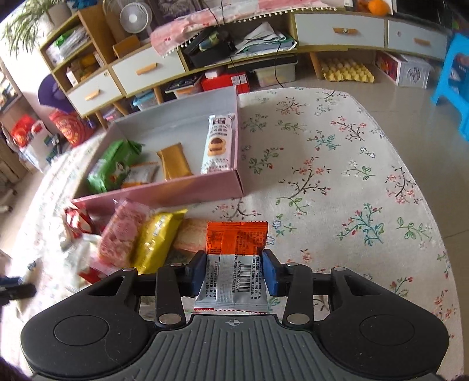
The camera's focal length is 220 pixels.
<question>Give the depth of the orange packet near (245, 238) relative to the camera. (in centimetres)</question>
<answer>12.7 centimetres.</answer>
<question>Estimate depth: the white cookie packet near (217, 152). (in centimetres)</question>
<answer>25.6 centimetres.</answer>
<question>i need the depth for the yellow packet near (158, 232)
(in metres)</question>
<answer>0.206 metres.</answer>
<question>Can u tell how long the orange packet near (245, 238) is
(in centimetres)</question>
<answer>3.6 centimetres.</answer>
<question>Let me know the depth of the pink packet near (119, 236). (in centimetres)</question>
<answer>20.4 centimetres.</answer>
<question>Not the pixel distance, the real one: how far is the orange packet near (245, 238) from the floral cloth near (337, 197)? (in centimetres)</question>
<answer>13.6 centimetres.</answer>
